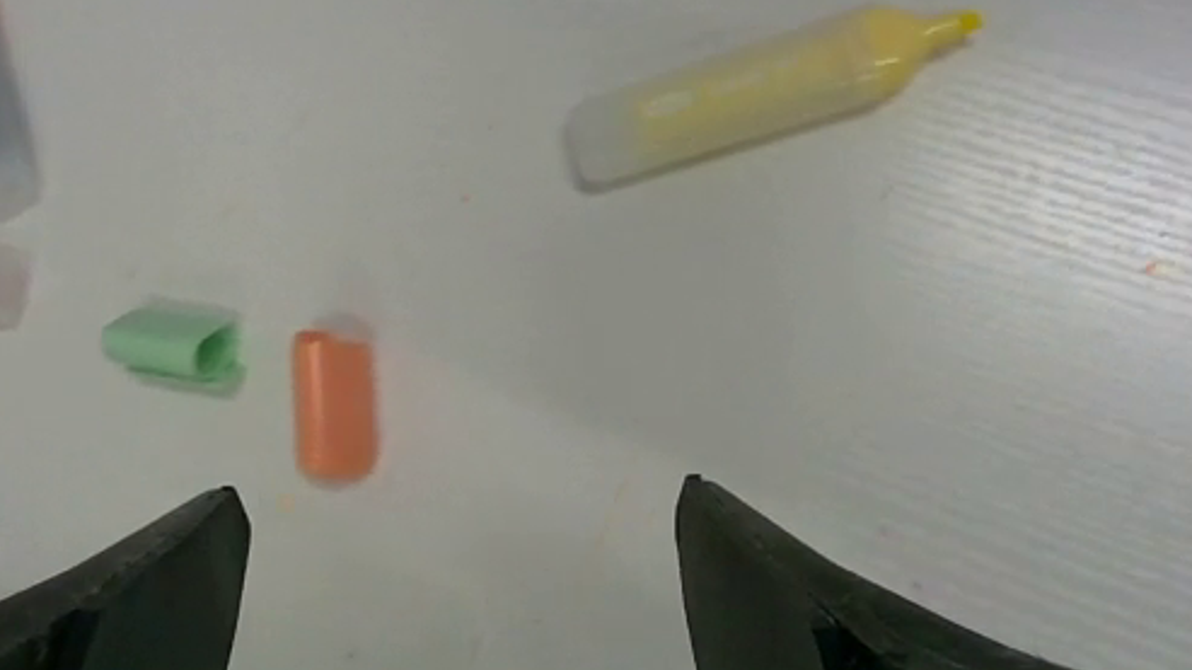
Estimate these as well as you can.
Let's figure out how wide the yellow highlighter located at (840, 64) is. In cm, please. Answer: It measures about 2.4 cm.
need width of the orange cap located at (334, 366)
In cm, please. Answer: 2.4 cm wide.
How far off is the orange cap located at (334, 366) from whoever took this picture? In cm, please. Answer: Estimated at 28.5 cm.
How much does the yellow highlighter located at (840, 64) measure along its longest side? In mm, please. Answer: I make the yellow highlighter located at (840, 64) about 109 mm.
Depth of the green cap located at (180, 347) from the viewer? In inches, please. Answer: The camera is 11.9 in from the green cap located at (180, 347).
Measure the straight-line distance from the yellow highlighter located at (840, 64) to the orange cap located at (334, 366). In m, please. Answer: Close to 0.161 m.
